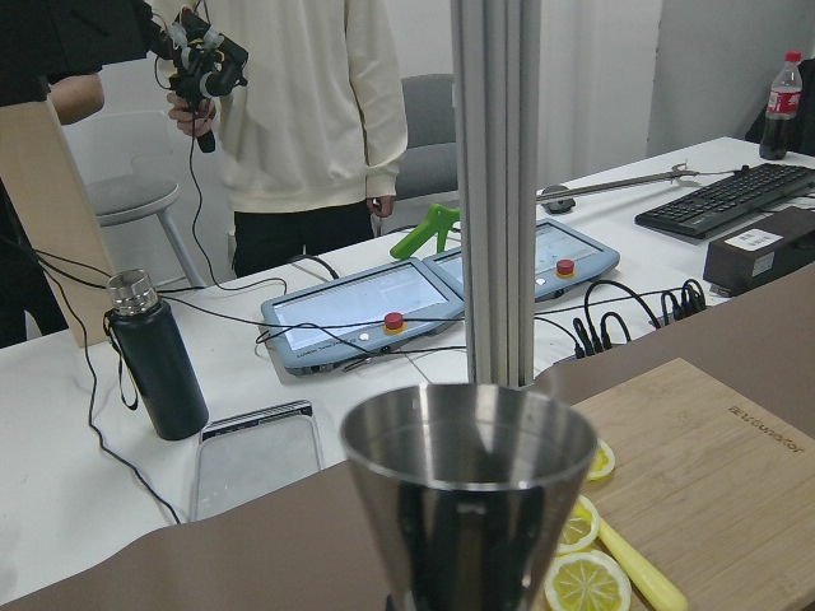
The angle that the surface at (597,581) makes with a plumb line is 88°.
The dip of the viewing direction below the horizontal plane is 33°.
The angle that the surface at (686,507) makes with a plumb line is 87°.
